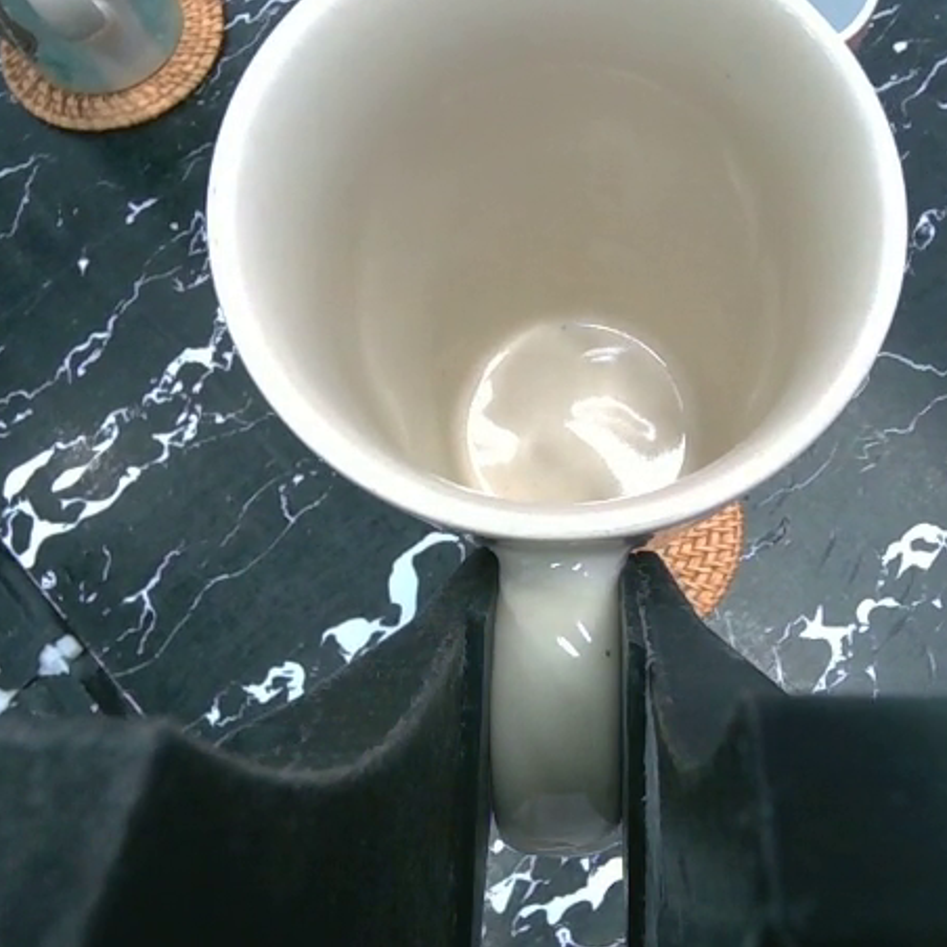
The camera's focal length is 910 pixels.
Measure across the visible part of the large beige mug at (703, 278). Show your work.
Physical size: about 8.1 cm
Edges: (343, 476), (900, 170)
Size in pixels = sqrt((900 - 343)^2 + (476 - 170)^2) = 636 px
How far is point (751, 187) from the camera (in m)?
0.144
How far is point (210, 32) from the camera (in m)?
0.432
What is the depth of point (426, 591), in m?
0.360
